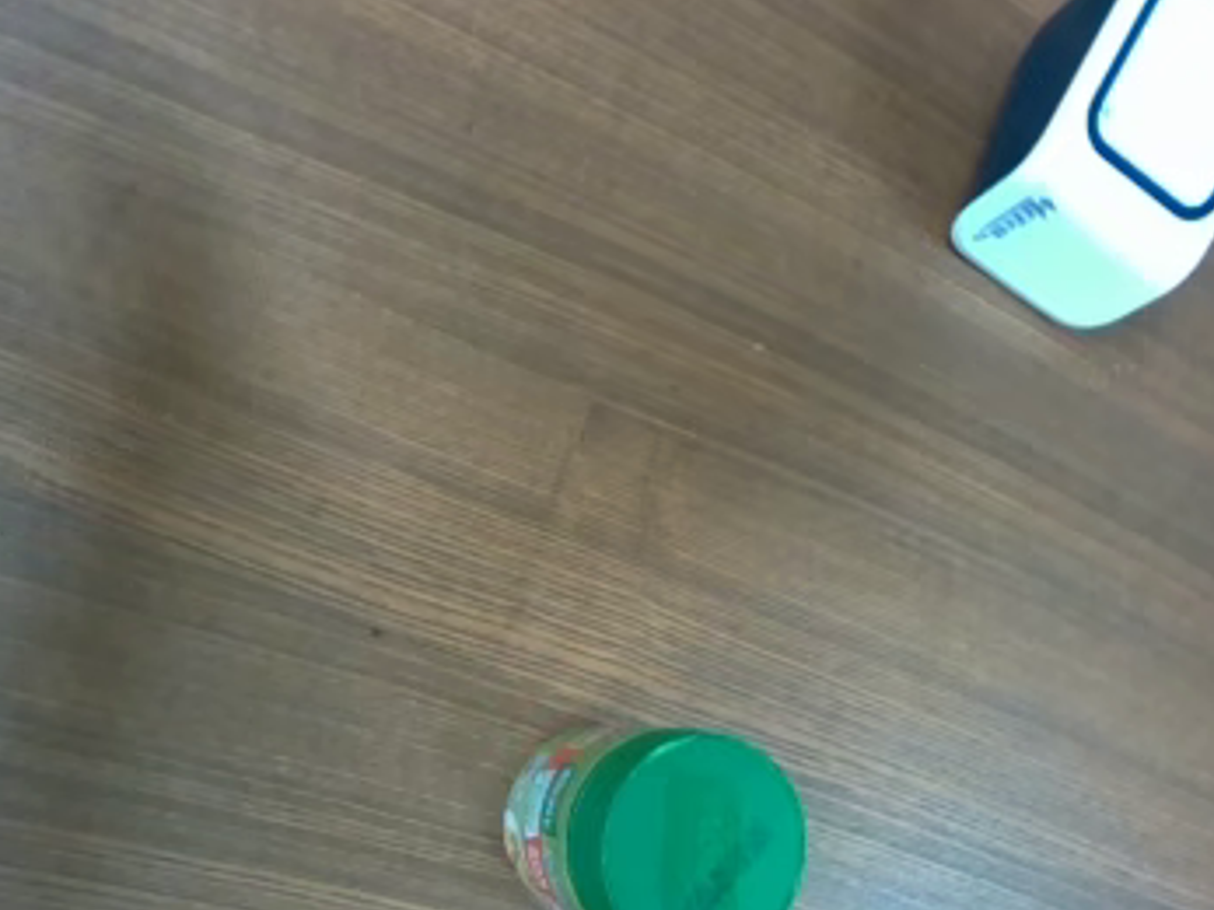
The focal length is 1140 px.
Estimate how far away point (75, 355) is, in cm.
34.2
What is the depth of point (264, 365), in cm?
36.4
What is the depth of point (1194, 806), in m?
0.50
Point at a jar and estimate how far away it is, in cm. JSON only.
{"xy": [659, 834], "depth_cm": 30.9}
